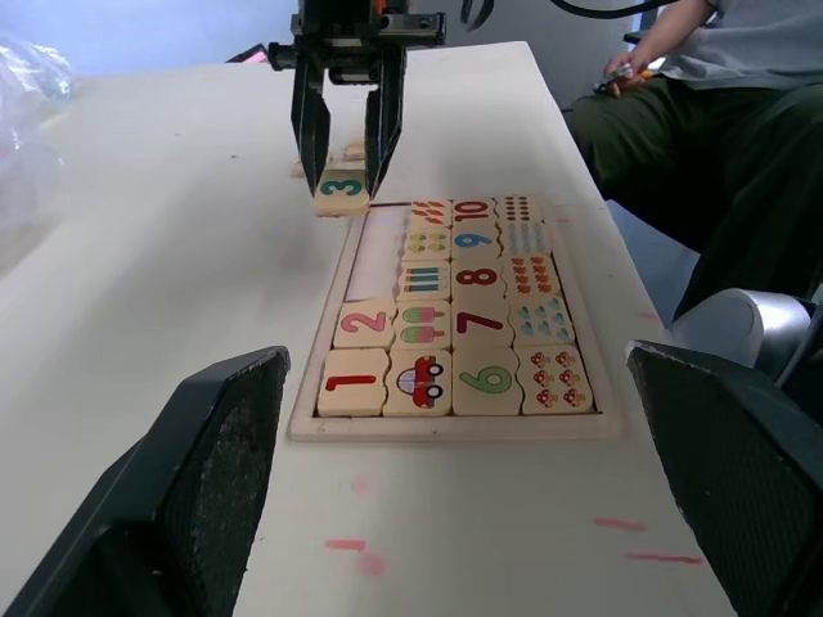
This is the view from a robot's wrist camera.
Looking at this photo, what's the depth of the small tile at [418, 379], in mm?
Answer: Around 215 millimetres.
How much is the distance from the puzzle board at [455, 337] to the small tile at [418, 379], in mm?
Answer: Around 31 millimetres.
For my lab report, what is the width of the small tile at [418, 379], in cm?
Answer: Around 2.7 centimetres.
